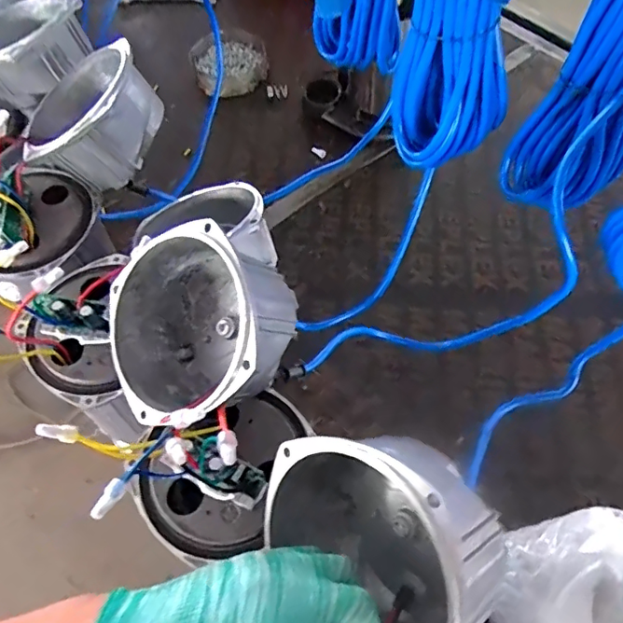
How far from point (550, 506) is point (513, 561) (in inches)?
4.29

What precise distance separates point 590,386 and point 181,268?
529mm

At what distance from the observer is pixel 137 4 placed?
3.710ft

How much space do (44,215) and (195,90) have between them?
0.57 meters

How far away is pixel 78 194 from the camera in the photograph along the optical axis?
52.7cm

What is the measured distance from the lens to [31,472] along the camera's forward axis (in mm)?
1518

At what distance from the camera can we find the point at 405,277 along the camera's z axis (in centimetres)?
75.1

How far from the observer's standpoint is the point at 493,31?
373 mm

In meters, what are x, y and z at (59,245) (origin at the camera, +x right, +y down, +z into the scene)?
(-0.245, -0.064, 0.509)

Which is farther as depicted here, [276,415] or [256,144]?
[256,144]

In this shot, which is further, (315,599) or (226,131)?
(226,131)

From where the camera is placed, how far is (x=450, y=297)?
741 mm

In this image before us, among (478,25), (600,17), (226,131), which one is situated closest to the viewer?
(600,17)

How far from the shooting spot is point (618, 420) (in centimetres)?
64.3

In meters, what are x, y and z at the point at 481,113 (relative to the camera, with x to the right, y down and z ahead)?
(0.138, -0.161, 0.424)

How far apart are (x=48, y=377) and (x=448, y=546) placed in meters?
0.35

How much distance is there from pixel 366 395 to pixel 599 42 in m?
0.45

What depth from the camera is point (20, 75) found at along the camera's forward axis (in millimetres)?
546

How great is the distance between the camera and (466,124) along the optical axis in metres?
0.43

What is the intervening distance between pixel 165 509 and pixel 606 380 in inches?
22.22

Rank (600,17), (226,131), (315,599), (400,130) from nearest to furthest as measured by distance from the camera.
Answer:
(315,599), (600,17), (400,130), (226,131)

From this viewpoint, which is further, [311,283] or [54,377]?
[311,283]

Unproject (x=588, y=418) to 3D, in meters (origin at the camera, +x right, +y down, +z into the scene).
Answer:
(0.338, 0.130, 0.637)
